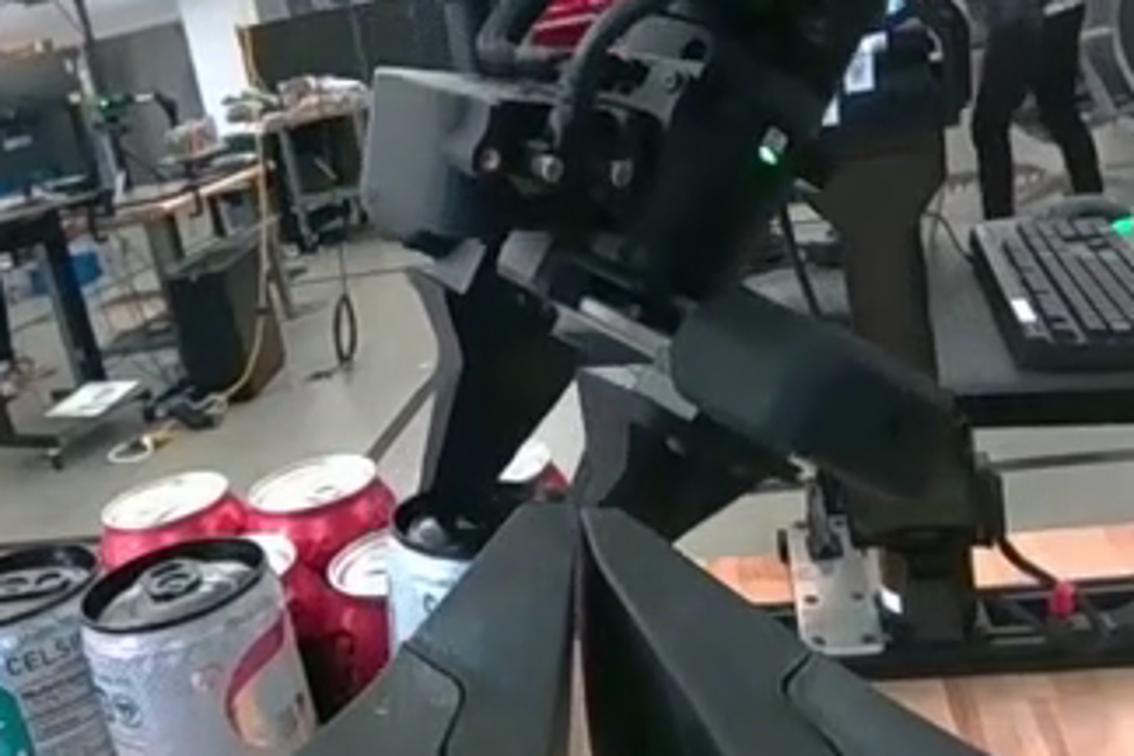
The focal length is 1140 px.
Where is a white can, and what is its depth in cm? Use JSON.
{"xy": [190, 638], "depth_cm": 30.0}
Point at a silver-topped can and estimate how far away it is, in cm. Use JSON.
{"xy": [5, 645], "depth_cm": 31.7}
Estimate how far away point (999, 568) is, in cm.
77.7
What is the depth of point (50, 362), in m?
4.963
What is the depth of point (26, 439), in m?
4.231
